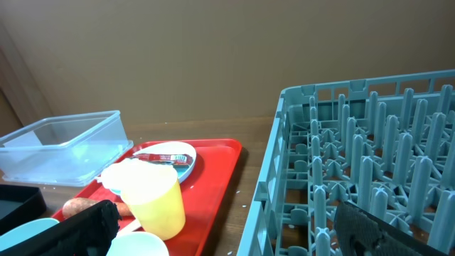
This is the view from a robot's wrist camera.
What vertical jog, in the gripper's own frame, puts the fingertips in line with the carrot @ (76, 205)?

Go 20.7 cm down.

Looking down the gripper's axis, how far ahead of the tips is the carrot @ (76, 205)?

Roughly 22.2 cm ahead of the tips.

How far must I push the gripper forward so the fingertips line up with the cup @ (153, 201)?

14.5 cm forward.

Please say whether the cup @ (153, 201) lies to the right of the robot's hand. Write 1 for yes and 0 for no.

0

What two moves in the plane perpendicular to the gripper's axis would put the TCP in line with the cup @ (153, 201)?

Move the gripper 8.8 cm left and 12.7 cm down.

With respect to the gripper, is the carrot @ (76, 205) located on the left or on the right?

Left.

